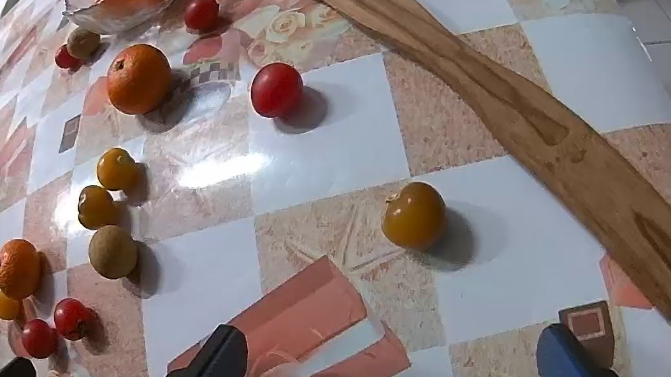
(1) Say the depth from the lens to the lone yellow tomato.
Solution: 12.6 centimetres
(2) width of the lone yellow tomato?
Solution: 2.1 centimetres
